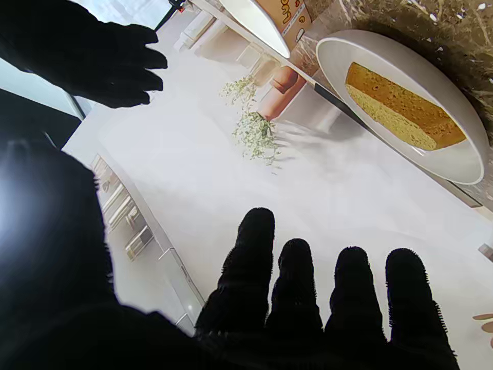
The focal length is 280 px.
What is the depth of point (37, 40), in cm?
21.0
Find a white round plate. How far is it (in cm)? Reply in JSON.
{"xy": [456, 162], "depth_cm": 34.4}
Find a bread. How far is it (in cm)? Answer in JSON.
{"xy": [415, 119], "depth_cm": 31.7}
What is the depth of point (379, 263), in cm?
64.1
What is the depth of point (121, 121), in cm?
106.2
